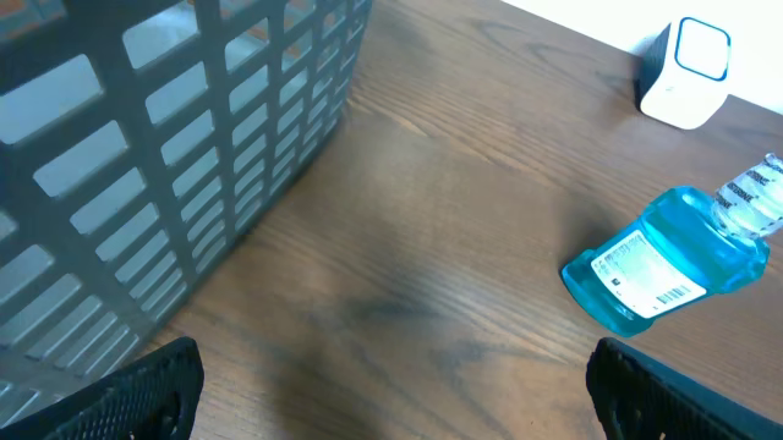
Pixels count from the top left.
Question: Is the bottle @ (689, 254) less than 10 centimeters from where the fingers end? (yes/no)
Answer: no

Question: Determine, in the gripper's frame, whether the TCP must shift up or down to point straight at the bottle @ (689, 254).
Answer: down

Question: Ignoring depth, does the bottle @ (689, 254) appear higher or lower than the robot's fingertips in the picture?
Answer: higher

